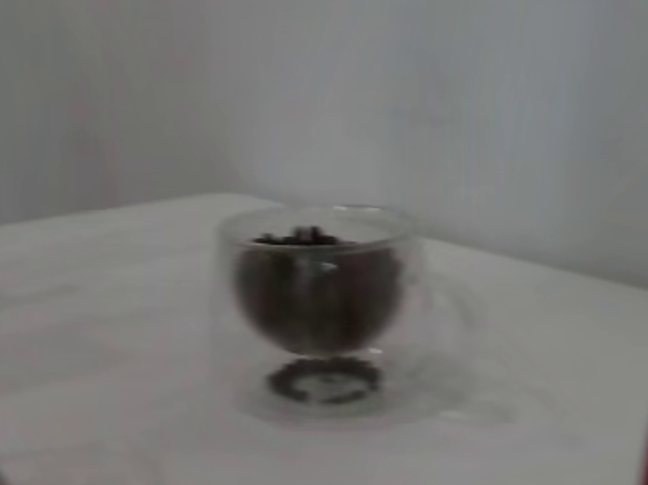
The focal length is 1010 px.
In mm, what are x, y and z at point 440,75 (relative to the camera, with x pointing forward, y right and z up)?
(718, 84, 120)

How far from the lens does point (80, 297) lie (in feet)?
2.146

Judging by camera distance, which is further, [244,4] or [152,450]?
[244,4]

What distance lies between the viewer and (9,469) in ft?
1.413

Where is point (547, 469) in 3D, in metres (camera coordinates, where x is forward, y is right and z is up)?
(0.411, 0.091, -0.092)

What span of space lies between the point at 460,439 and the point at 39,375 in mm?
222

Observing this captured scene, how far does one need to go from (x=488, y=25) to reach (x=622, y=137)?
0.124 m

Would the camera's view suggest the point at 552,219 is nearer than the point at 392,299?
No

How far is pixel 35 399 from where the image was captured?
0.501 m

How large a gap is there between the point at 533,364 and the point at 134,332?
0.225 meters

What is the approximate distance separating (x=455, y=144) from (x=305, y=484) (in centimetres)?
37.1

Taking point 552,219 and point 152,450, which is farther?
point 552,219

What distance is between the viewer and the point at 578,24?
0.624 meters

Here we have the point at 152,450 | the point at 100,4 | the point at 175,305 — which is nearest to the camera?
the point at 152,450

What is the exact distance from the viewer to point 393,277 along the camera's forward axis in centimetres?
48.5

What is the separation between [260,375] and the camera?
0.512 m

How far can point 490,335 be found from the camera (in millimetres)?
553

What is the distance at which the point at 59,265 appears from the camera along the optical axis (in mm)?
726

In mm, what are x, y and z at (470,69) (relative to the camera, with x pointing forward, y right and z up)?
(698, 103, 122)

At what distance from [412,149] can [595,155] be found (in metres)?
0.159

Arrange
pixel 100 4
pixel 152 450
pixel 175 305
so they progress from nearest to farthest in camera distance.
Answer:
pixel 152 450, pixel 175 305, pixel 100 4

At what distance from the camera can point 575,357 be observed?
1.705 ft

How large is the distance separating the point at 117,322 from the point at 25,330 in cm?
5.0
